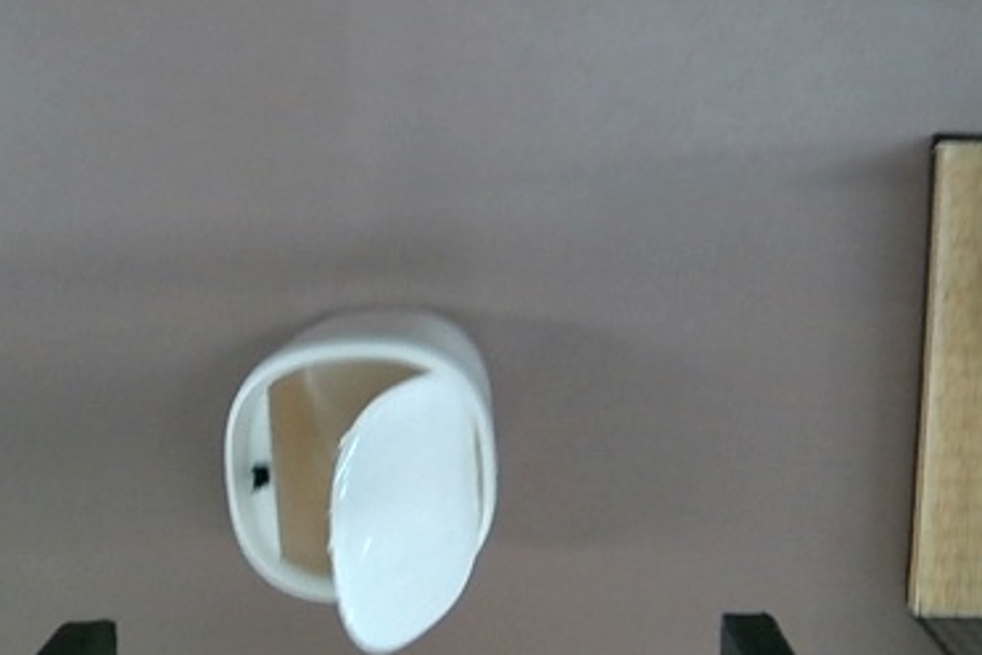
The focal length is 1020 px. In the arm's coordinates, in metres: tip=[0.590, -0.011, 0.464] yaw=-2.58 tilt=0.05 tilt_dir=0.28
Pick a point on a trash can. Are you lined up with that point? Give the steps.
Trash can: at (357, 471)
Going straight down, the gripper lands at: (518, 258)
Gap right in the image ≈ -0.076 m
Gap up in the image ≈ -0.086 m
Image right, in the arm's axes = (cos(yaw), sin(yaw)) = (cos(-2.58), sin(-2.58)) = (-0.846, -0.533)
Image up, in the arm's axes = (-sin(yaw), cos(yaw)) = (0.533, -0.846)
Move = gap right · image right + gap up · image up = -0.076 · (-0.846, -0.533) + (-0.086) · (0.533, -0.846) = (0.018, 0.113) m
New position = tip + move = (0.590, -0.011) + (0.018, 0.113) = (0.608, 0.102) m
Length of the move = √(0.018² + 0.113²) = 0.114 m
Lined up (within 0.02 m)? 0.114 ≥ 0.02, so no
